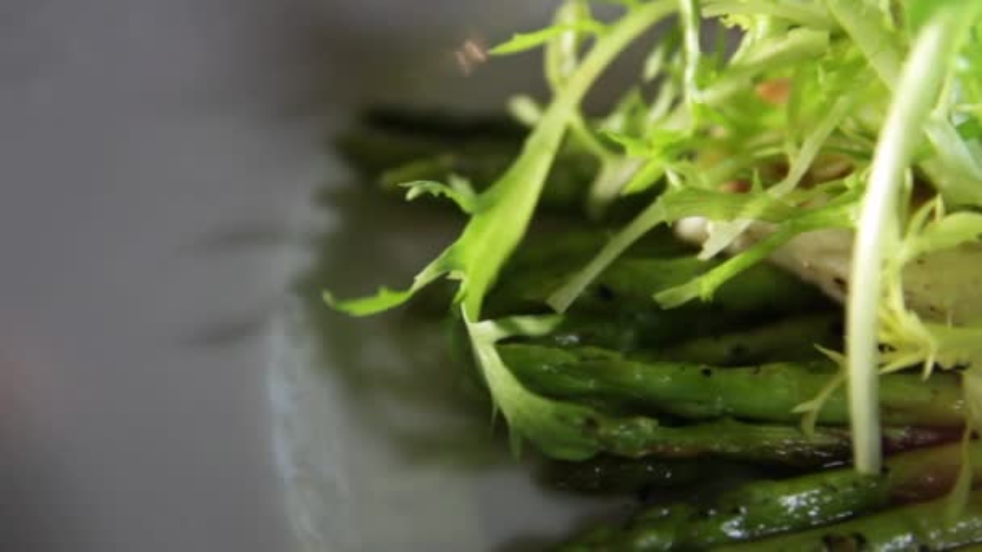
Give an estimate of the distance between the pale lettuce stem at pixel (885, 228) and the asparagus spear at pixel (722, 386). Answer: 4.9 cm
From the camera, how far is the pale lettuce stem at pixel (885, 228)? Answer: 24.6 cm
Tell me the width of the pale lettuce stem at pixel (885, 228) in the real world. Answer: 0.6 cm
